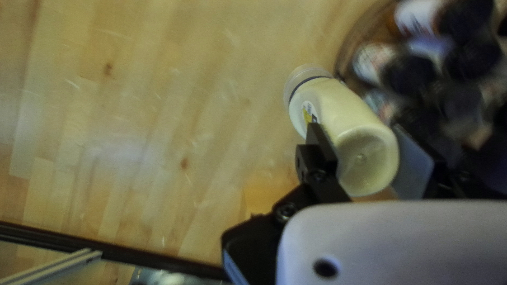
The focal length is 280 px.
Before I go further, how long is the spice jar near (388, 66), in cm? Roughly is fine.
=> 10
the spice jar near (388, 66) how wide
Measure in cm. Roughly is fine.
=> 5
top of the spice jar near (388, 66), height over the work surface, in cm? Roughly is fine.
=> 14
